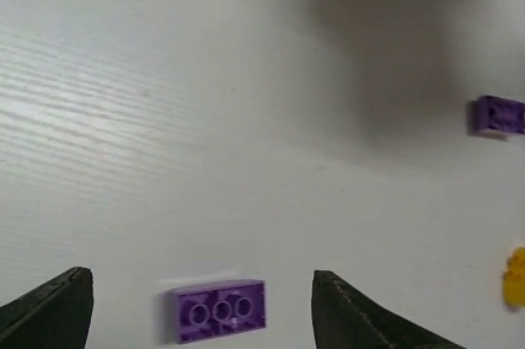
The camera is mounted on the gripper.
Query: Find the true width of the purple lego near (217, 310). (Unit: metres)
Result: 0.033
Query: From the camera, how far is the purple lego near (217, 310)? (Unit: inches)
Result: 12.1
